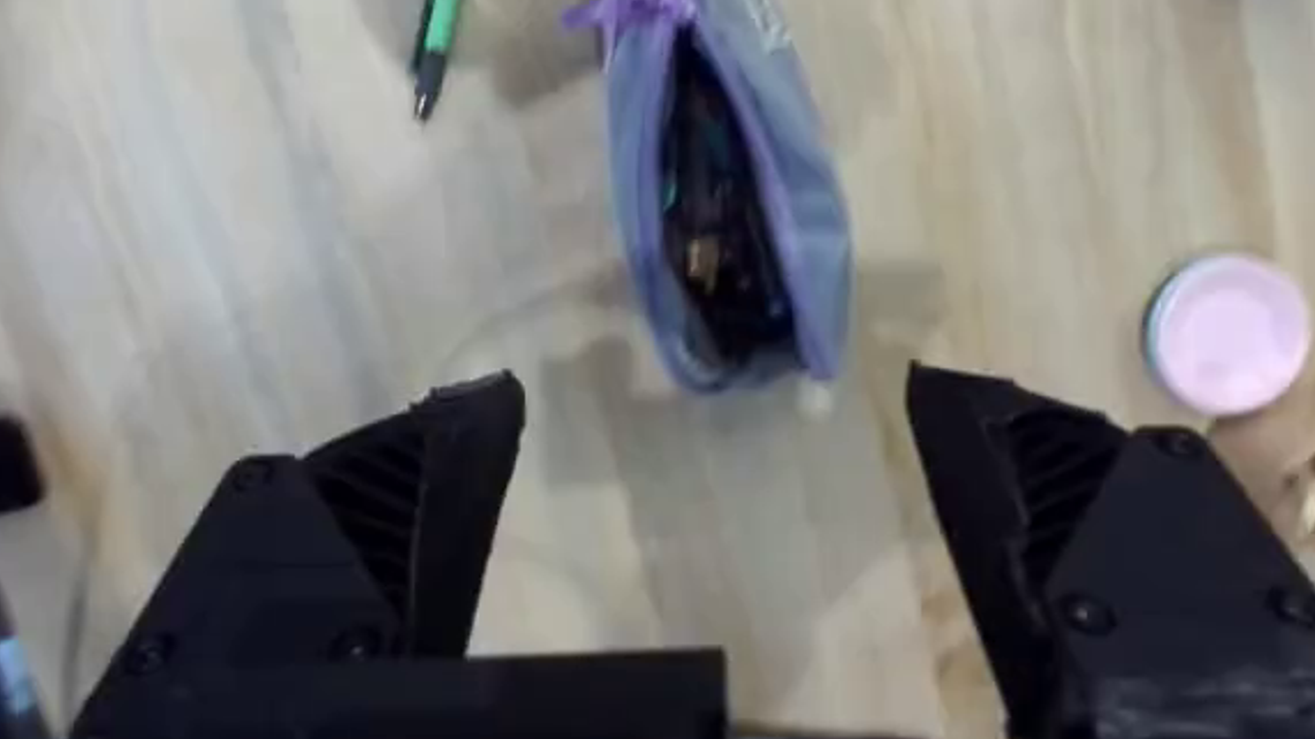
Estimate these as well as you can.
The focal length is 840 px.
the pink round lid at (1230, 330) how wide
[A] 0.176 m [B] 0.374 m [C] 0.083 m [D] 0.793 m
[C] 0.083 m
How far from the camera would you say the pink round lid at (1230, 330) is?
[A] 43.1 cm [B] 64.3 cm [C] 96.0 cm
[A] 43.1 cm
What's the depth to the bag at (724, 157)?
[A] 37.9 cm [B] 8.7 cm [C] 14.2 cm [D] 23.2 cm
[A] 37.9 cm
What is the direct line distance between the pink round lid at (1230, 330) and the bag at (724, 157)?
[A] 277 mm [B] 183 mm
[A] 277 mm
